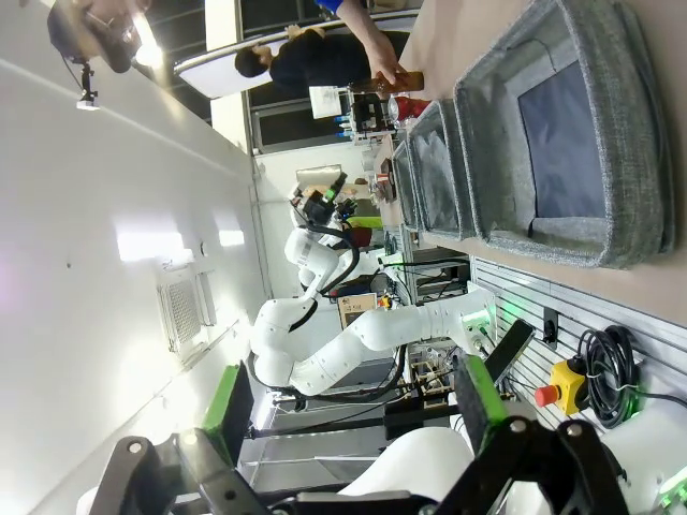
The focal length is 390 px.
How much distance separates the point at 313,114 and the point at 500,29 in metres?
5.078

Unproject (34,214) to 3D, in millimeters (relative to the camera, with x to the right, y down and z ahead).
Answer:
(-1563, -261, 1511)

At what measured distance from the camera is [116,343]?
2.097 metres

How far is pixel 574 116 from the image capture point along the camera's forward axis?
1.094 feet

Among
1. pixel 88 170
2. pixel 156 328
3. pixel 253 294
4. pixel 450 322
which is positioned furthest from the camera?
pixel 253 294

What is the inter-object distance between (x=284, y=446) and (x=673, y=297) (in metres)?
4.311

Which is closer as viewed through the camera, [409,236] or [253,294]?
[409,236]

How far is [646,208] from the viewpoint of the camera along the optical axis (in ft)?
0.719

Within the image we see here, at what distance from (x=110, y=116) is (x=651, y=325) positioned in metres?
3.047

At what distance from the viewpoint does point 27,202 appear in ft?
4.778

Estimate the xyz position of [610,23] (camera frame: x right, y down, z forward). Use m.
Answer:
(0.208, -0.190, 0.209)

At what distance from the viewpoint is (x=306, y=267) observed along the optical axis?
4.087 feet

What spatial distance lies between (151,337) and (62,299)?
944 millimetres

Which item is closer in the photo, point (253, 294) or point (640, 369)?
point (640, 369)

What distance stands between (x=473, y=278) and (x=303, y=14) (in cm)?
560.5

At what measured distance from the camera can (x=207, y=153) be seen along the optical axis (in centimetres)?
432.0

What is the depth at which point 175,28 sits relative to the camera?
448.5cm

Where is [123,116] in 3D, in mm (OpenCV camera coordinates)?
(-1692, -1147, 2504)

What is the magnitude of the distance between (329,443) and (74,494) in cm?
287.9

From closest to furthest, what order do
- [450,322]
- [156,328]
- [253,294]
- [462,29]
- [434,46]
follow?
[462,29] < [434,46] < [450,322] < [156,328] < [253,294]

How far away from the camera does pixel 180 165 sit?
3.526 m

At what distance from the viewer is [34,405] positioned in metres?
1.291
